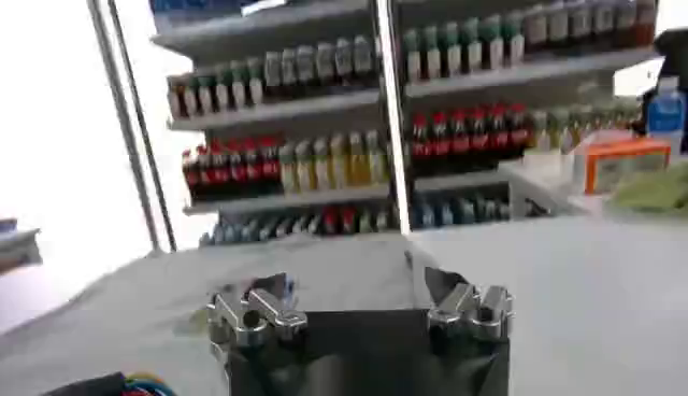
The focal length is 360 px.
the spot at pixel 128,347 distance from lens (m): 0.36
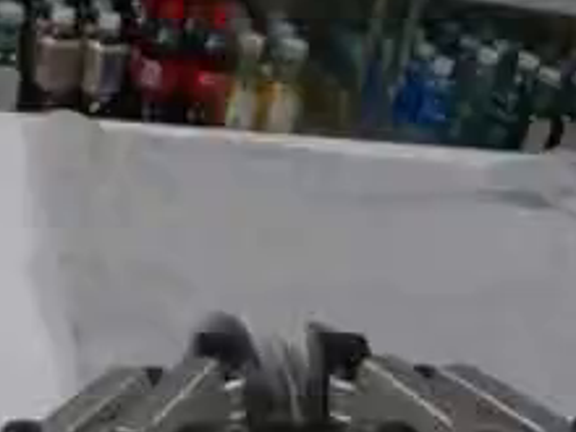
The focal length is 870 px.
the grey cloth near 488,284 distance from lens (m): 0.43
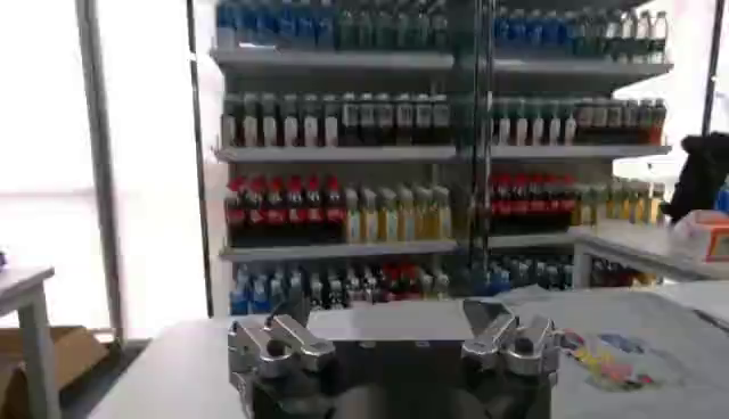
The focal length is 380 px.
the T-shirt near 638,341 distance from lens (m): 0.54
